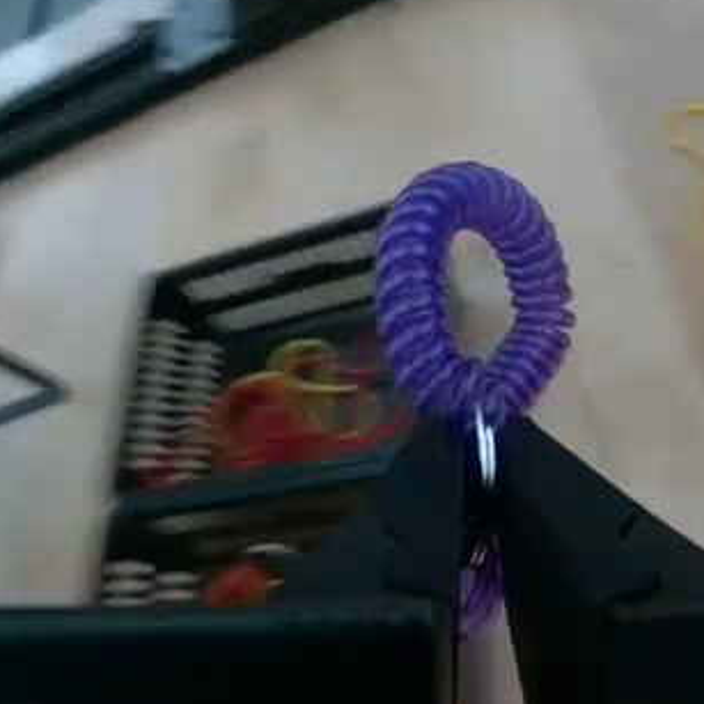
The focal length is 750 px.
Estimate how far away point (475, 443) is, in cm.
9.6
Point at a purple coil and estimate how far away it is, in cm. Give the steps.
Position in the image: (464, 198)
Edges: (474, 163), (474, 416)
Span in pixels = 416 - 163 = 253 px
Actual span ≈ 3.5 cm
Distance = focal length · actual span / span in pixels = 750 · 3.5 / 253 = 10.4 cm
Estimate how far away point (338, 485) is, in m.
0.263
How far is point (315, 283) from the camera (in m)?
0.346
